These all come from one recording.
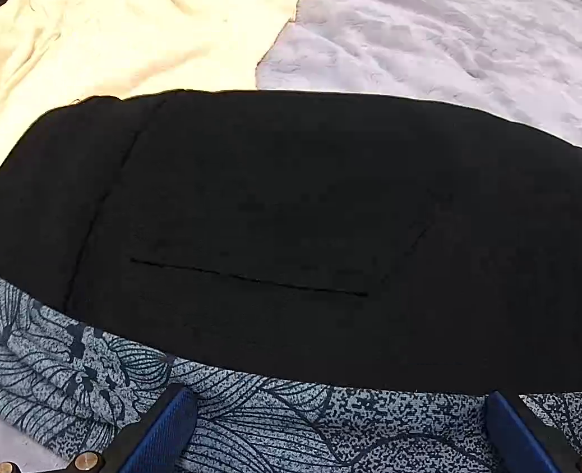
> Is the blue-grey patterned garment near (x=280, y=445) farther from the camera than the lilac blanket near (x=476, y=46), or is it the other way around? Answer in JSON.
{"estimate": "lilac blanket"}
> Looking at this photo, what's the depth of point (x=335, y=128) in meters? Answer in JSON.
{"estimate_m": 0.149}
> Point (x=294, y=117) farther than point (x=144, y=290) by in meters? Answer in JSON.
{"estimate_m": 0.036}
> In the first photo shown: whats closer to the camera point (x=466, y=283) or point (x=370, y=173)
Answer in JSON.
{"estimate": "point (x=466, y=283)"}
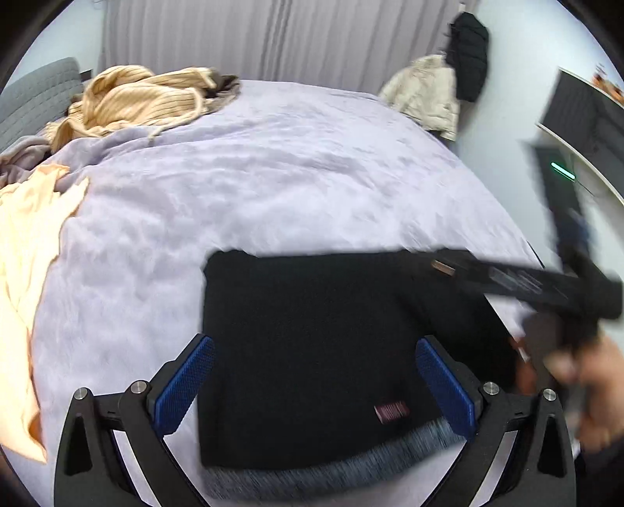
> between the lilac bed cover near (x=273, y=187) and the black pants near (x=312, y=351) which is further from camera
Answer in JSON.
{"estimate": "lilac bed cover"}
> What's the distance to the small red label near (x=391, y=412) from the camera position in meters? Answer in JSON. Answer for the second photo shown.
{"estimate_m": 0.126}
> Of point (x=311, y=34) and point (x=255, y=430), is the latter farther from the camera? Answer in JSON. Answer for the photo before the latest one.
{"estimate": false}
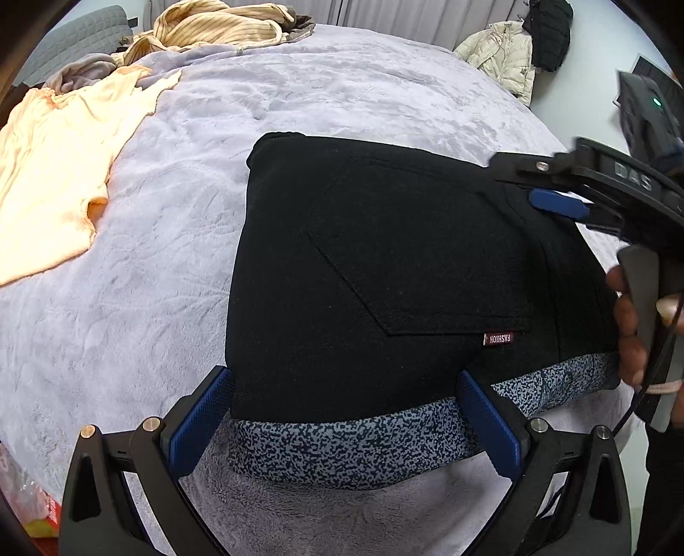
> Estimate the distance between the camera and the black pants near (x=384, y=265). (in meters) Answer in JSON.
{"estimate_m": 0.112}
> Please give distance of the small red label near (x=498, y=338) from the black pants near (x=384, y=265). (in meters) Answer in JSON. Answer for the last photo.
{"estimate_m": 0.066}
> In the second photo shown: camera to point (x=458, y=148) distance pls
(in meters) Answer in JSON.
{"estimate_m": 1.376}
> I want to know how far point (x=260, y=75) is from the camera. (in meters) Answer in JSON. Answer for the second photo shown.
{"estimate_m": 1.210}
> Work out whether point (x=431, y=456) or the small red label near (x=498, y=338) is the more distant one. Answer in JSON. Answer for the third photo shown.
{"estimate": "small red label near (x=498, y=338)"}
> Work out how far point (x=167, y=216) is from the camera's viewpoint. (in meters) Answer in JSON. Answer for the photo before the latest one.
{"estimate_m": 0.269}
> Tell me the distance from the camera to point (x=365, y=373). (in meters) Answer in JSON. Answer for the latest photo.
{"estimate_m": 0.096}
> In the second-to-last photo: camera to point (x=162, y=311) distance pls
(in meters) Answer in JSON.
{"estimate_m": 0.200}
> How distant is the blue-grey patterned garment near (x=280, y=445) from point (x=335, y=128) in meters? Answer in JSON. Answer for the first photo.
{"estimate_m": 0.128}
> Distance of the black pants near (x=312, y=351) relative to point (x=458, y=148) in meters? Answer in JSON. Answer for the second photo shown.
{"estimate_m": 1.861}
